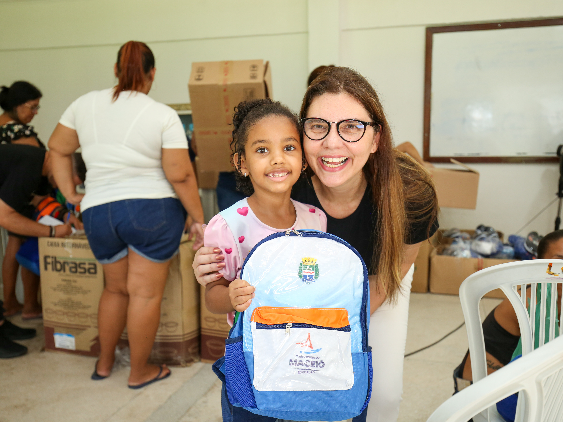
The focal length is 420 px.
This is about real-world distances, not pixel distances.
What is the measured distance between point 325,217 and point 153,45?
348 centimetres

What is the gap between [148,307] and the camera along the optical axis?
6.76 feet

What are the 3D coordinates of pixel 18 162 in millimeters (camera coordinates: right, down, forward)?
(-1469, -271, 2359)

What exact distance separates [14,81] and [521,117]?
197 inches

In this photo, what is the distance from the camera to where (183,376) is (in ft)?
7.28

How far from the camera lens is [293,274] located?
101 centimetres

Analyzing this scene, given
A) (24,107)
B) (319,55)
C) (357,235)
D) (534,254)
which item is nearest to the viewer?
(357,235)

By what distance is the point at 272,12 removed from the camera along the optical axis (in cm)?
384

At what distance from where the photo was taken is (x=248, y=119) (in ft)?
4.09

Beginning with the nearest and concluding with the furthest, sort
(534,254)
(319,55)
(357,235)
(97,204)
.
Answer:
1. (357,235)
2. (97,204)
3. (534,254)
4. (319,55)

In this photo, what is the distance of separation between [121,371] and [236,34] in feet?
10.0

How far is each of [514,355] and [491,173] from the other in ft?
9.65

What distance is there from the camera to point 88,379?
7.24ft

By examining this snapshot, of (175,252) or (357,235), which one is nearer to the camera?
(357,235)

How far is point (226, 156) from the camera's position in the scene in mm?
2597

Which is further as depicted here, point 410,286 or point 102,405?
point 102,405

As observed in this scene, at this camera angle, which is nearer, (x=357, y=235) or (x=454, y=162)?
(x=357, y=235)

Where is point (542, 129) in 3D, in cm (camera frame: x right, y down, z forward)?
(228, -71, 358)

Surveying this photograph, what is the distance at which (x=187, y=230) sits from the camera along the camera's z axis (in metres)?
2.70

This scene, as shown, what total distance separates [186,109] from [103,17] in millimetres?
1236

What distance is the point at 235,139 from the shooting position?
4.34ft

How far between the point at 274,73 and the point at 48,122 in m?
2.41

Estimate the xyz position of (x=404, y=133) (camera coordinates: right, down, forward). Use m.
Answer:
(1.16, -0.74, 3.92)
